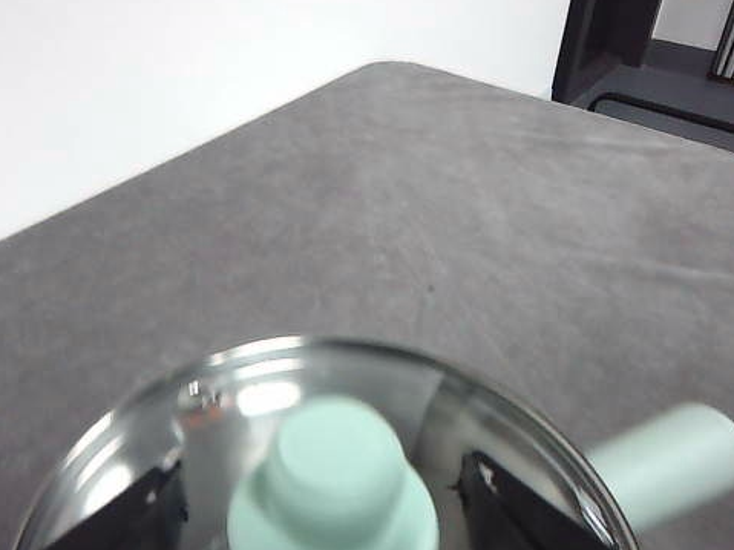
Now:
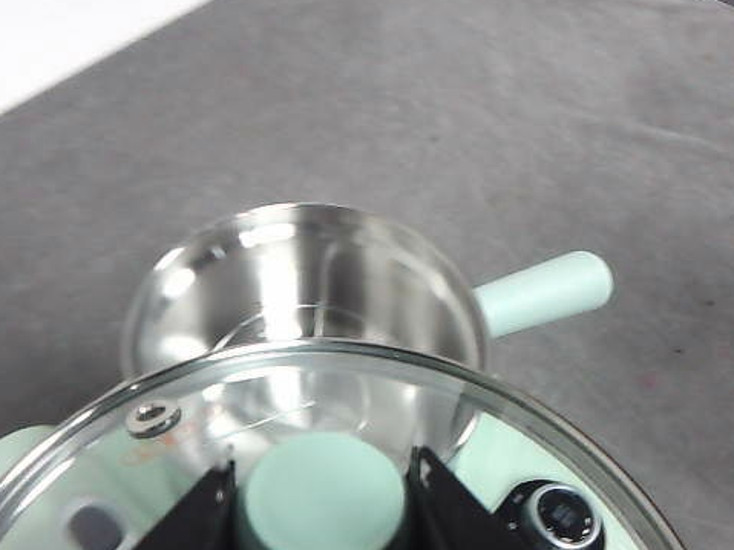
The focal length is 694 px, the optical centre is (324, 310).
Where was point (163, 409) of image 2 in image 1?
moved
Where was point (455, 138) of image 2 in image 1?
[456, 287]
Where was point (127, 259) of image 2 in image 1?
[59, 453]
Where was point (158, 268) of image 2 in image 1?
[82, 466]
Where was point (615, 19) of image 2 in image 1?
[601, 164]
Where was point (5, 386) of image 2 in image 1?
out of view
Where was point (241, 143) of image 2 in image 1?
[206, 303]
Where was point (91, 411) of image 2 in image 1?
moved
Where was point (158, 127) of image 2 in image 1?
[107, 291]
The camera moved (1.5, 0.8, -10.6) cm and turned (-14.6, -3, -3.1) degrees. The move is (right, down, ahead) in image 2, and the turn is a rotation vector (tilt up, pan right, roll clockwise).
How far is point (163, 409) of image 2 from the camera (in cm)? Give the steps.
Same point in image 1: it moved, so can't triangulate
Depth by eye ≈ 18.4 cm
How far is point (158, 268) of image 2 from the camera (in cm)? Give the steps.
Same point in image 1: (82, 466)
Lens distortion: small
Corrected for the turn = (82, 466) rotated by (14.6, 3, 3.1) degrees = (124, 274)
Parallax in x = 124 − 158 = -34 px
Pixels from centre = 124 − 324 = -200 px
Depth = (focal length × move right − pixels from centre × move ahead) / parallax = (694 × 1.5 − (-200) × (-10.6)) / (-34) = (1041 − 2120) / (-34) = -1079 / (-34) = 31.7 cm
